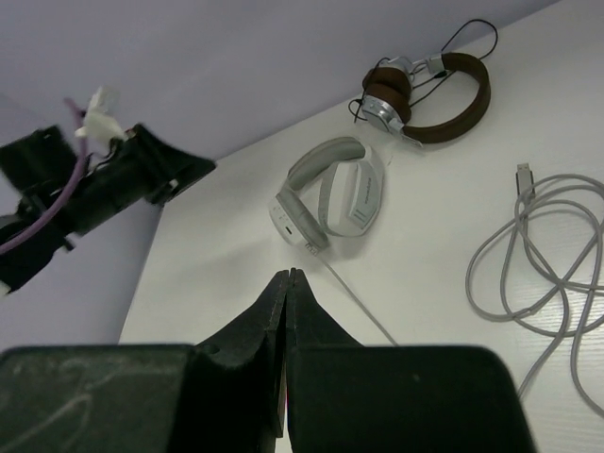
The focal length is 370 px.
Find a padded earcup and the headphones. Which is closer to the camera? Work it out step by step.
Padded earcup: at (376, 90), depth ~ 56.4 cm
Headphones: at (353, 178), depth ~ 50.2 cm
Comparison: 50.2 < 56.4
Closer to the camera: headphones
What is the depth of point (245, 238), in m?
0.708
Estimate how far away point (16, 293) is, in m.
0.742
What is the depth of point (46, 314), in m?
0.776
